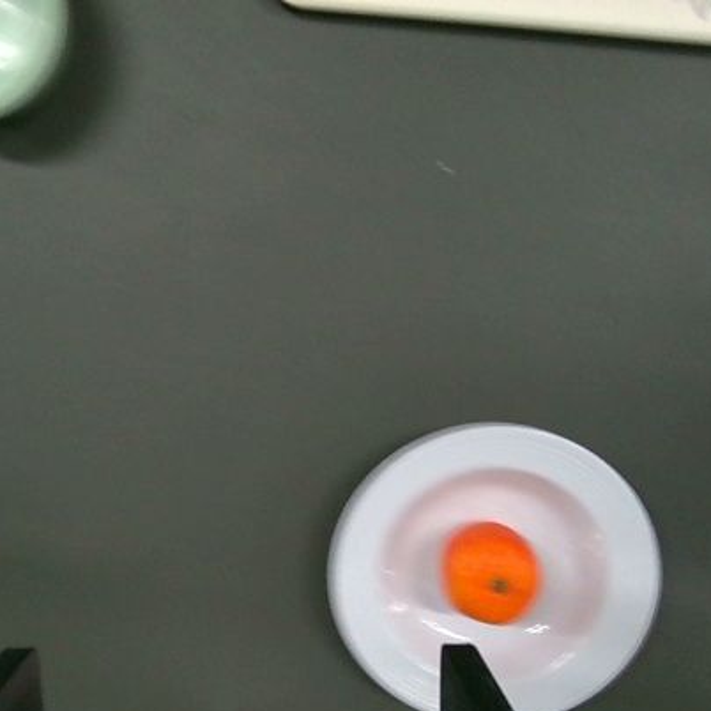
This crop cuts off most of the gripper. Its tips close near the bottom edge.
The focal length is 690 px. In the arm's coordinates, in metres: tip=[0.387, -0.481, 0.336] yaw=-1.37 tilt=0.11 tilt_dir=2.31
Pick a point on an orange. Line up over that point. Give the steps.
Orange: at (490, 573)
Spot straight below the gripper: (317, 449)
Gap right in the picture ≈ 0.120 m
Gap up in the picture ≈ -0.082 m
Picture right, in the arm's axes = (cos(yaw), sin(yaw)) = (cos(-1.37), sin(-1.37)) = (0.199, -0.980)
Picture up, in the arm's axes = (-sin(yaw), cos(yaw)) = (0.980, 0.199)
Move = gap right × picture right + gap up × picture up = 0.120 × (0.199, -0.980) + (-0.082) × (0.980, 0.199) = (-0.056, -0.134) m
Goal = tip + move = (0.387, -0.481) + (-0.056, -0.134) = (0.331, -0.615) m
Length of the move = √((-0.056)² + (-0.134)²) = 0.145 m
Lined up before moving (within 0.02 m)? 0.145 ≥ 0.02, so no
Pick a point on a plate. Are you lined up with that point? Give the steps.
Plate: at (526, 478)
Spot straight below the gripper: (317, 449)
Gap right in the picture ≈ 0.147 m
Gap up in the picture ≈ -0.019 m
Picture right, in the arm's axes = (cos(yaw), sin(yaw)) = (cos(-1.37), sin(-1.37)) = (0.199, -0.980)
Picture up, in the arm's axes = (-sin(yaw), cos(yaw)) = (0.980, 0.199)
Move = gap right × picture right + gap up × picture up = 0.147 × (0.199, -0.980) + (-0.019) × (0.980, 0.199) = (0.011, -0.148) m
Goal = tip + move = (0.387, -0.481) + (0.011, -0.148) = (0.398, -0.629) m
Length of the move = √(0.011² + (-0.148)²) = 0.148 m
Lined up (within 0.02 m)? 0.148 ≥ 0.02, so no
